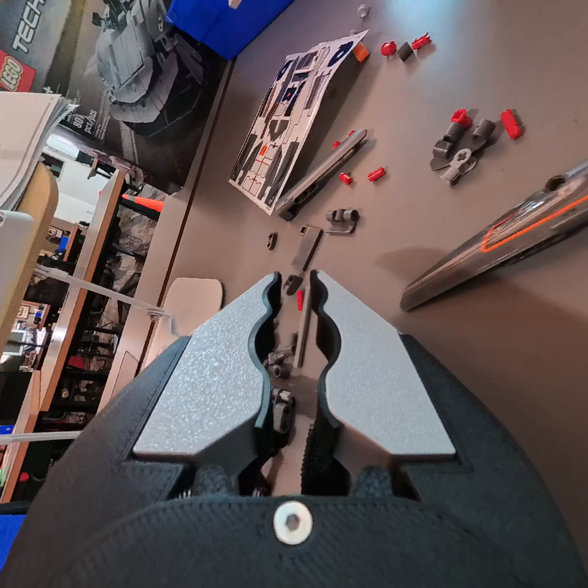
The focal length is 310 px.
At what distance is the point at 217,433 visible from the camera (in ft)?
0.21

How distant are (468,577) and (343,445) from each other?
0.03 m

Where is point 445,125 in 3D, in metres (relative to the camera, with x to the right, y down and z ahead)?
(0.082, -0.090, 0.171)

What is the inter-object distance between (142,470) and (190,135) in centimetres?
58.1

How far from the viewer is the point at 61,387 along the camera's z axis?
1454mm

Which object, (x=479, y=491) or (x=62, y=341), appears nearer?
(x=479, y=491)

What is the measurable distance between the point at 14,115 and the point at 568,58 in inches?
16.30

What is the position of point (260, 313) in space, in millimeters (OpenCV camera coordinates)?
(-11, 7, 104)

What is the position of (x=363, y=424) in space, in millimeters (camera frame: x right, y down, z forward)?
(16, 29, 67)

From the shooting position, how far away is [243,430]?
0.07m

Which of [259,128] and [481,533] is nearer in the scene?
[481,533]

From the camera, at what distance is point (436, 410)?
0.231ft

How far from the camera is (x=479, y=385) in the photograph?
122mm

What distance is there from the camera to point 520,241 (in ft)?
0.38

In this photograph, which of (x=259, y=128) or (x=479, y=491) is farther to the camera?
(x=259, y=128)

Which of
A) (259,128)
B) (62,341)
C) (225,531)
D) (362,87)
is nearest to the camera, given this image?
(225,531)

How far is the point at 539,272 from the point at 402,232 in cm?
6.9

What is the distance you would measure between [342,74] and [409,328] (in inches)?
8.94

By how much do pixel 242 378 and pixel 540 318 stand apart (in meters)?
0.11

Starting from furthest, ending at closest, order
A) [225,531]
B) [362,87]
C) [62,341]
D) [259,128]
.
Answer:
[62,341]
[259,128]
[362,87]
[225,531]

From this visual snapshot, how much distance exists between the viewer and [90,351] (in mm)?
3954

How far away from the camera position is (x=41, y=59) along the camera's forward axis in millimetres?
415

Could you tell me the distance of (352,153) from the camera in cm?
22.6
